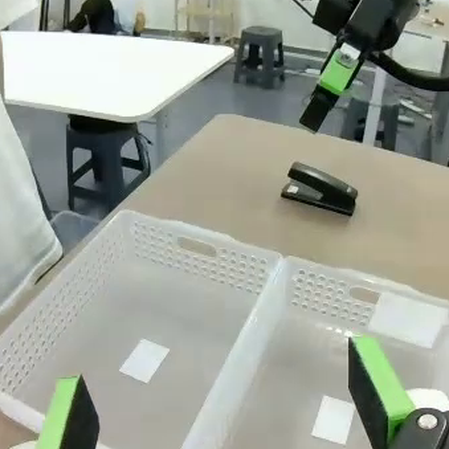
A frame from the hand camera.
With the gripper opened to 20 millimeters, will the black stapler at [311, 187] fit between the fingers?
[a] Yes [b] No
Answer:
[b] No
